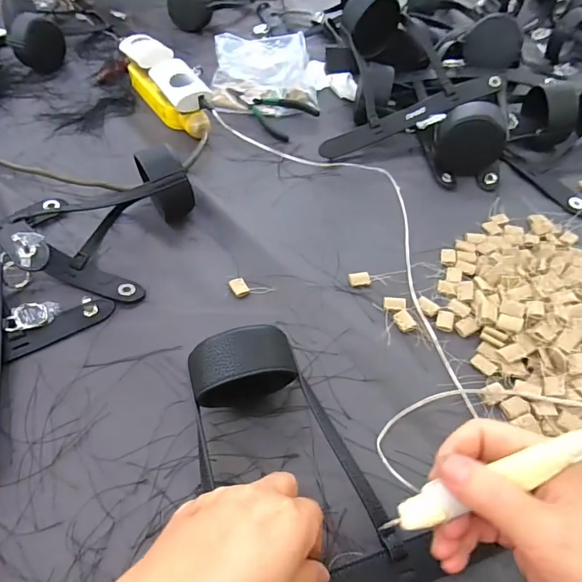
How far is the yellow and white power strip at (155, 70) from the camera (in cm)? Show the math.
Edges: (124, 38), (208, 130)
Actual size: about 17.8 cm
Apparent size = sqrt((208 - 124)^2 + (130 - 38)^2) = 125 px
Focal length: about 430 px
Distance from the camera = focal length * actual size / apparent size = 430 * 17.8 / 125 = 61.2 cm
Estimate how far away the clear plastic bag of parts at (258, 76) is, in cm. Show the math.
Edges: (212, 89), (315, 89)
Actual size: about 15.2 cm
Apparent size = 315 - 212 = 103 px
Distance from the camera = focal length * actual size / apparent size = 430 * 15.2 / 103 = 63.5 cm
